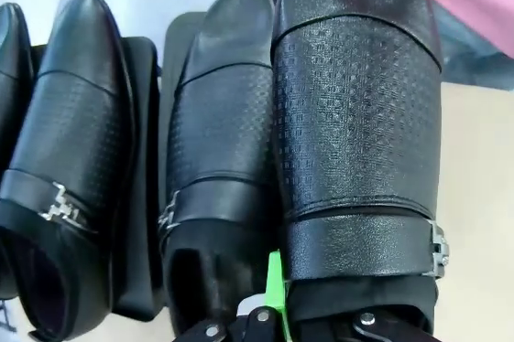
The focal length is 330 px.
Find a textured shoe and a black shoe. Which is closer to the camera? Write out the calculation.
Textured shoe: at (60, 192), depth ≈ 18.0 cm
Black shoe: at (357, 64), depth ≈ 11.3 cm
Compare the depths: 11.3 < 18.0
Answer: black shoe
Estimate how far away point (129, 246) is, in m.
0.266
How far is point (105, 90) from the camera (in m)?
0.203
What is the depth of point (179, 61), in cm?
23.0
